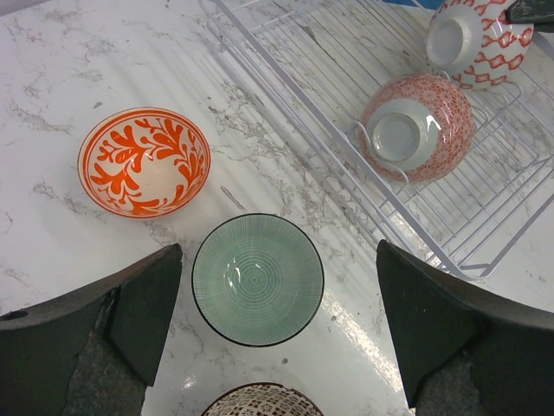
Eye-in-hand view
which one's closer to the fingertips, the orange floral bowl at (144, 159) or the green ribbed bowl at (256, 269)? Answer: The green ribbed bowl.
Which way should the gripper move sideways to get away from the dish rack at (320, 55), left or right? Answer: Left.
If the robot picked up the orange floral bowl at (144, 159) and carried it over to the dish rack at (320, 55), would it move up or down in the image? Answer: Up.
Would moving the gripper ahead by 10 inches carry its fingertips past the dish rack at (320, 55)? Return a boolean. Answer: False
